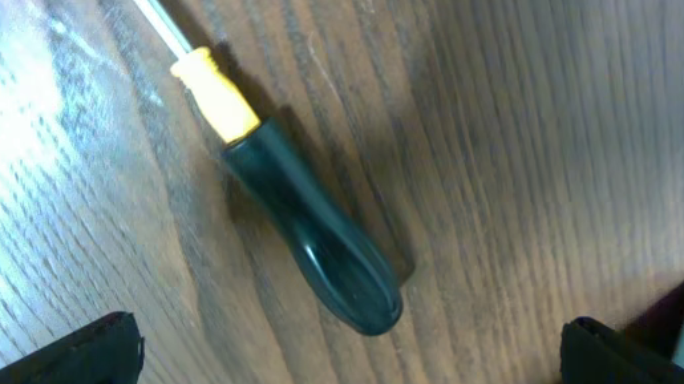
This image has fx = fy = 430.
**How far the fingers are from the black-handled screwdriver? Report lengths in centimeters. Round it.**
3

